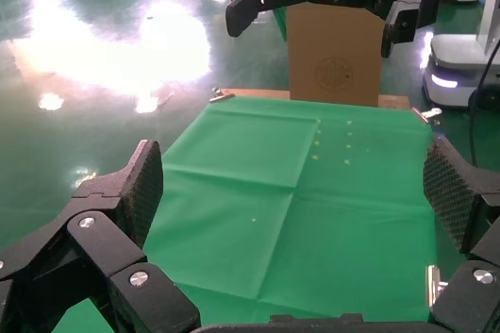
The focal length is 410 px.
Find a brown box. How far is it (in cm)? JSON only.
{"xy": [333, 31], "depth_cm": 169.4}
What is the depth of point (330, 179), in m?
0.855
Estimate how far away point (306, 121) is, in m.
1.040
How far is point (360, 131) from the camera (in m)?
1.006
